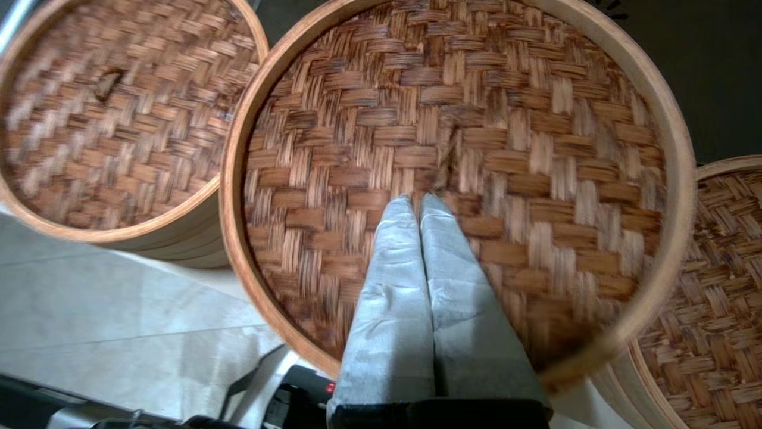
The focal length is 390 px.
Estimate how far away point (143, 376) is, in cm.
127.1
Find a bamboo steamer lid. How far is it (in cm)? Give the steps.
Position in the image: (493, 103)
Endpoints: (221, 195), (694, 195)
Size in the image = 694 − 221 = 473 px
Physical size ≈ 28.2 cm
Depth = focal length × physical size / size in the image = 390 × 28.2 / 473 = 23.3 cm
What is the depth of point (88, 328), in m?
1.351
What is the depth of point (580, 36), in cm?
24.8
